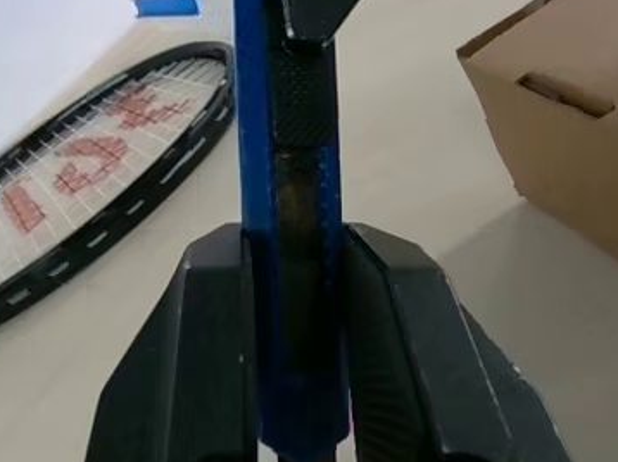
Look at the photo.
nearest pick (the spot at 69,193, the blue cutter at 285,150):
The blue cutter at 285,150
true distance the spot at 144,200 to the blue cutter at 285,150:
312 mm
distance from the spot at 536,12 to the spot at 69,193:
336 mm
